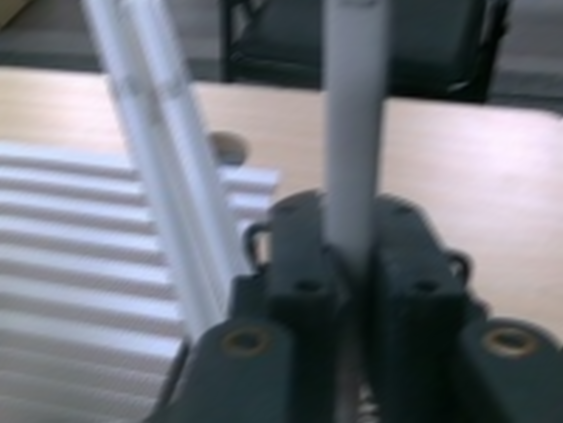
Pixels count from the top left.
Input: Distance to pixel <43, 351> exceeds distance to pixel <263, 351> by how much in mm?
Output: 255 mm
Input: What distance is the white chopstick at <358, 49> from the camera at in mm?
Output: 77 mm
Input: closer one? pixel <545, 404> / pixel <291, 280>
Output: Pixel <545, 404>
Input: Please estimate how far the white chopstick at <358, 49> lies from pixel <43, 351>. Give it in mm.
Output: 298 mm
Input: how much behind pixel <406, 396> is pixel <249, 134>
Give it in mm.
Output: 366 mm
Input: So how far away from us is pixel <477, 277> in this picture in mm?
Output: 344 mm
